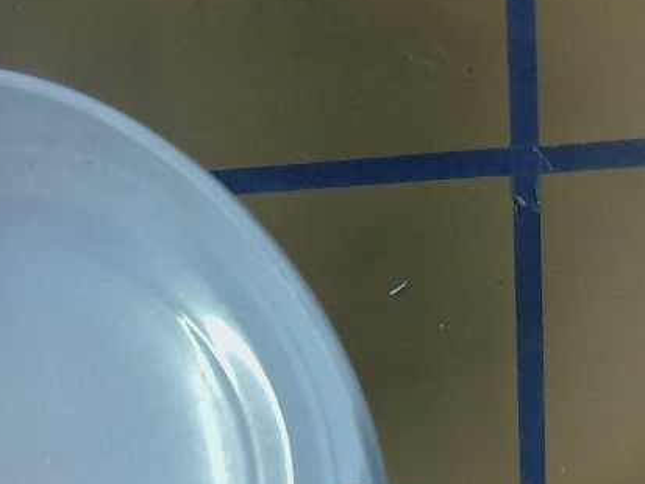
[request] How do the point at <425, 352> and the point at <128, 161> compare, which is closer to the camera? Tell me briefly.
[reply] The nearer one is the point at <128, 161>.
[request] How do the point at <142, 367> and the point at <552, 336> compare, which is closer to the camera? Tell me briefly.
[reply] The nearer one is the point at <142, 367>.
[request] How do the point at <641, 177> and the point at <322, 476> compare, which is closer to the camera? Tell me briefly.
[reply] The nearer one is the point at <322, 476>.
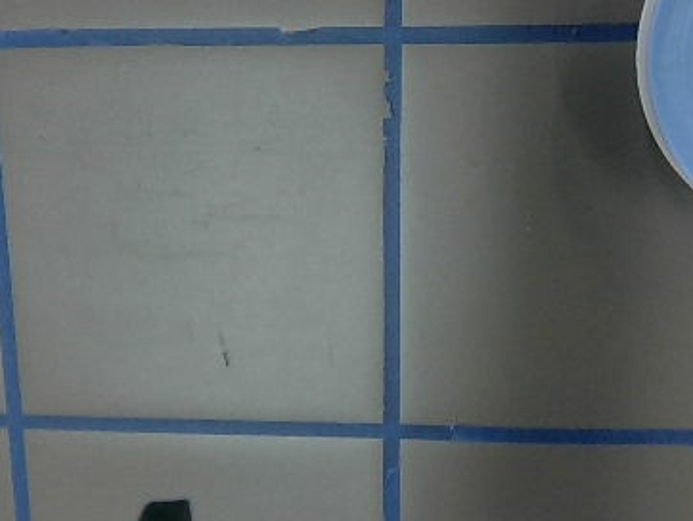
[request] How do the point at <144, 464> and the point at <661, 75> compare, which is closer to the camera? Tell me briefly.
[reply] The nearer one is the point at <661, 75>.
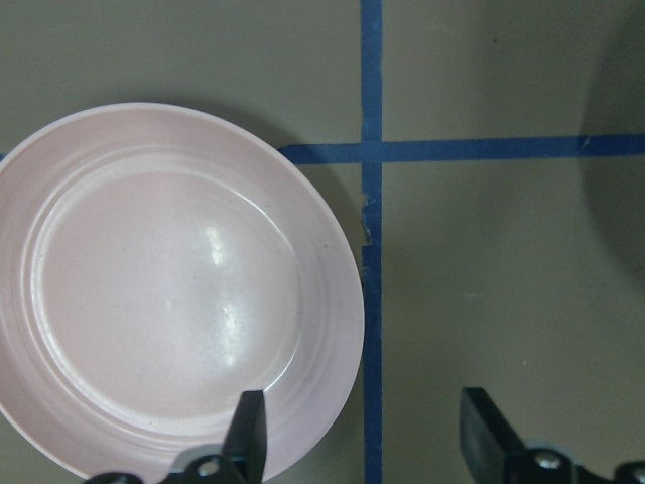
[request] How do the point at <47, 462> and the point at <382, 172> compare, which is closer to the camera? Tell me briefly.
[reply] The nearer one is the point at <382, 172>.
